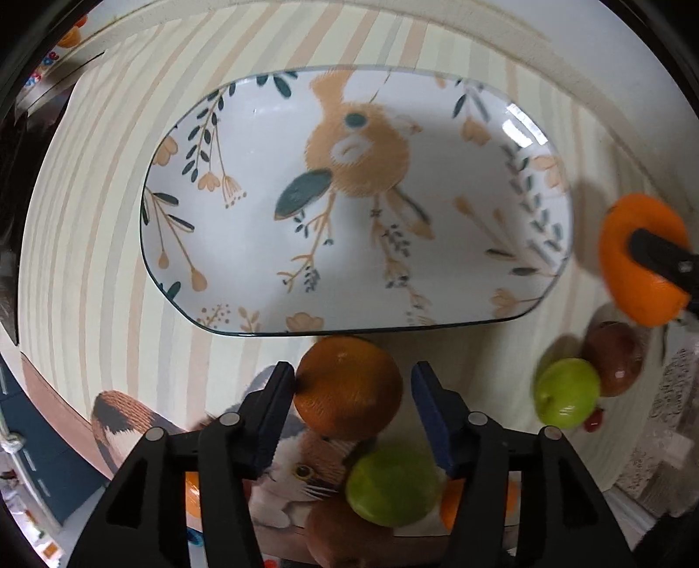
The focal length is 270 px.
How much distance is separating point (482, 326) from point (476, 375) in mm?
34

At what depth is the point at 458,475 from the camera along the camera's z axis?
0.064 meters

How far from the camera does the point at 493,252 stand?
150 mm

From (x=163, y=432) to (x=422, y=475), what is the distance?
0.137m

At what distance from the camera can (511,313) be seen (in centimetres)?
13.4

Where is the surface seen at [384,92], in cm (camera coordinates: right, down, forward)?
(2.0, -12.7, 13.1)

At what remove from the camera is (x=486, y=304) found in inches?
5.46

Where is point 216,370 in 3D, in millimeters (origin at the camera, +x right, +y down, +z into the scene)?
(-89, 49, 156)

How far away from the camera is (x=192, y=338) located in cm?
15.4

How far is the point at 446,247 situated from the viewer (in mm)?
149

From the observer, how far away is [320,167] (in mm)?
143

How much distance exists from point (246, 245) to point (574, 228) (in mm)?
249

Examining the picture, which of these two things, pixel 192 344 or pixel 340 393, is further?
pixel 192 344

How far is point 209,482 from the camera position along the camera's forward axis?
4.8cm

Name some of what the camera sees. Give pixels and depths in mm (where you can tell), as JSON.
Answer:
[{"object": "brown-red fruit", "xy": [614, 365]}, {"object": "brown fruit", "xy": [345, 533]}, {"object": "green apple", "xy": [566, 391], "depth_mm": 128}, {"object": "cat-print mat", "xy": [297, 472], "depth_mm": 163}, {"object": "plate", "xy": [184, 280], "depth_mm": 130}]

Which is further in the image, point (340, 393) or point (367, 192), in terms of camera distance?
point (367, 192)

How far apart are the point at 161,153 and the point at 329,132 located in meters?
0.108
